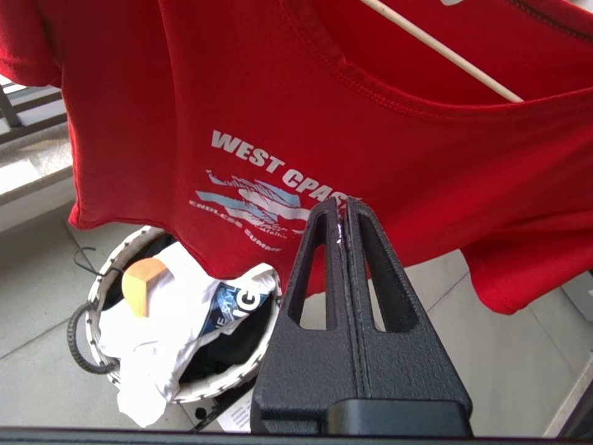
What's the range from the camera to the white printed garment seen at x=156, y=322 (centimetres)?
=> About 77 cm.
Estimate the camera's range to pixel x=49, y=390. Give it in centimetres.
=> About 100 cm.
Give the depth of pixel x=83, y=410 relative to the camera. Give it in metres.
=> About 1.02 m.
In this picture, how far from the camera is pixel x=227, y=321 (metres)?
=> About 0.80 m.
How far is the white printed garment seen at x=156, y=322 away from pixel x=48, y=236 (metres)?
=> About 0.53 m.
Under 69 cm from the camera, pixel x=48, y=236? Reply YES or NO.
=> NO.
